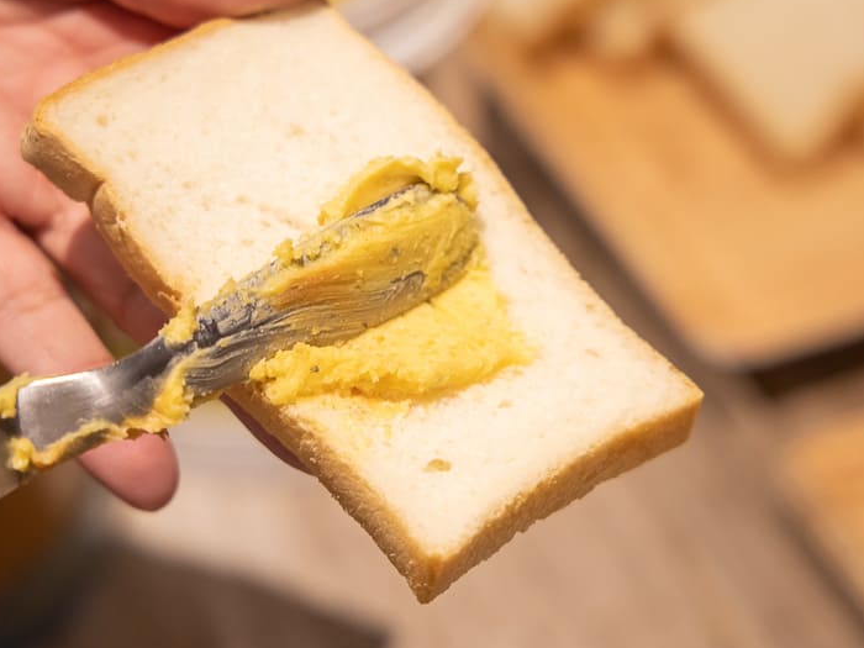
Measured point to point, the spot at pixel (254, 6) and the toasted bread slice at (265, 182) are 0.04 m apart.
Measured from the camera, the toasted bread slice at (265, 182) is 0.34 m away.
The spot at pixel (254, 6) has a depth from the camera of 0.35 m.
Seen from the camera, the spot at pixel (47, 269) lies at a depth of 0.36 m.
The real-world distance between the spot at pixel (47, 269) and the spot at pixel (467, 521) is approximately 0.11 m.
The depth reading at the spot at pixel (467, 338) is 0.32 m.
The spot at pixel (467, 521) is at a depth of 0.31 m.
